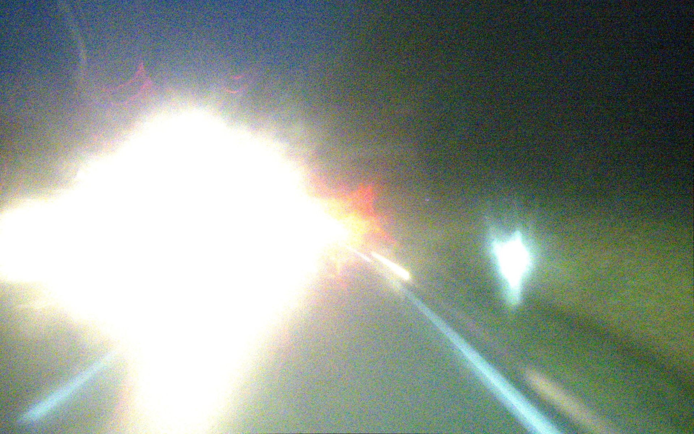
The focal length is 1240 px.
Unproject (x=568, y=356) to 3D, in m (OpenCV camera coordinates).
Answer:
(1.92, 1.22, 10.63)

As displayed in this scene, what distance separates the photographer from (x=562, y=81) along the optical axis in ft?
102

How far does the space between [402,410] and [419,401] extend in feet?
0.66

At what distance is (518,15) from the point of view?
36734mm

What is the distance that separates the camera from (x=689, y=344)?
11.6m

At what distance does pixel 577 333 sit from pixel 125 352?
452cm

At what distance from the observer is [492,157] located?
1758 inches

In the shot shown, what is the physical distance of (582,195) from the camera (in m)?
27.3

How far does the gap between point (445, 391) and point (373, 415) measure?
1.12 metres

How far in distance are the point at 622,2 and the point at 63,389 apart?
945 inches

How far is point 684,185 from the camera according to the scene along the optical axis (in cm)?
2186

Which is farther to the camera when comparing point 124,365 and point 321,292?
point 321,292

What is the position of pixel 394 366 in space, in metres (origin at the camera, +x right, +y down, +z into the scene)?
(0.44, 1.36, 11.04)

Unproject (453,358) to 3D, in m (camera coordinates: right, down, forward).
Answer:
(1.07, 1.42, 12.16)

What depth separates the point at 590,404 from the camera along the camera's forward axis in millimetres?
8633

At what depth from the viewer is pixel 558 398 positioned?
29.8 ft

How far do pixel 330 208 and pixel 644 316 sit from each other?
10696mm

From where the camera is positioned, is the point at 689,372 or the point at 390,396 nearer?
the point at 390,396

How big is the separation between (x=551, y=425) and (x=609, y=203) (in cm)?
1744

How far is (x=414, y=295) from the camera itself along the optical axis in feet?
64.3

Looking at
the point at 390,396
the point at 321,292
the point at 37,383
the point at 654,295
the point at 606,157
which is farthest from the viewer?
the point at 606,157

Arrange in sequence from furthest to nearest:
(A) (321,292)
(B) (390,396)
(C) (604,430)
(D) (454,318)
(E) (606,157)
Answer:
(E) (606,157)
(A) (321,292)
(D) (454,318)
(B) (390,396)
(C) (604,430)

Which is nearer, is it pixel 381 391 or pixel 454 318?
pixel 381 391
